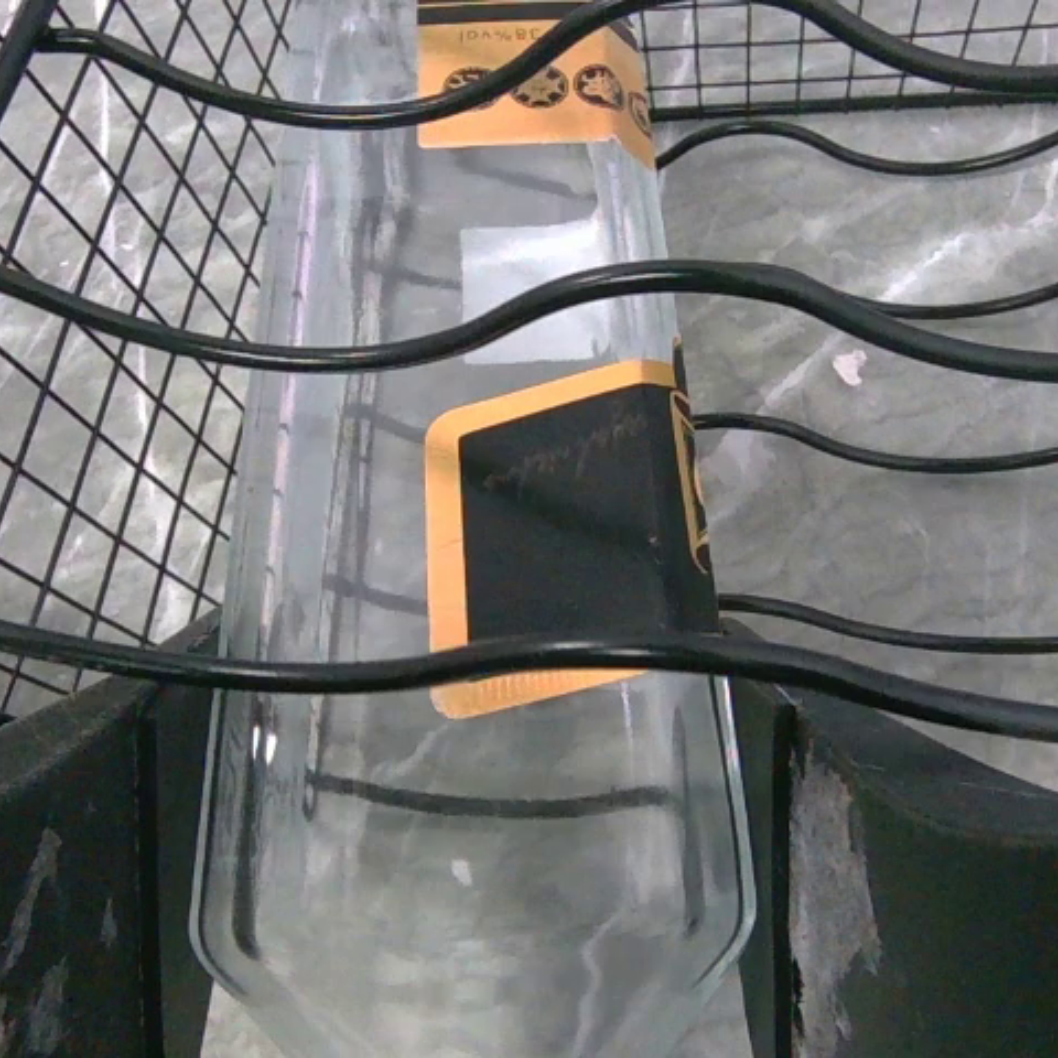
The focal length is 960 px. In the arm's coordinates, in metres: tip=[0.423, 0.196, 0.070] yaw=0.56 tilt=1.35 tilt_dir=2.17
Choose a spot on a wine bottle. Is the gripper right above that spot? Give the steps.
Wine bottle: pixel (479, 770)
Going straight down, the gripper lands at: (487, 644)
Gap right in the picture ~ 0.005 m
Gap up in the picture ~ -0.024 m
Picture right, in the arm's axes = (cos(yaw), sin(yaw)) = (cos(0.56), sin(0.56)) = (0.847, 0.531)
Picture up, in the arm's axes = (-sin(yaw), cos(yaw)) = (-0.531, 0.847)
Move = gap right * picture right + gap up * picture up = 0.005 * (0.847, 0.531) + (-0.024) * (-0.531, 0.847) = (0.017, -0.018) m
Target = tip + move = (0.423, 0.196) + (0.017, -0.018) = (0.440, 0.178) m
Length of the move = sqrt(0.017**2 + (-0.018)**2) = 0.025 m
Lined up (within 0.02 m)? 0.025 >= 0.02, so no
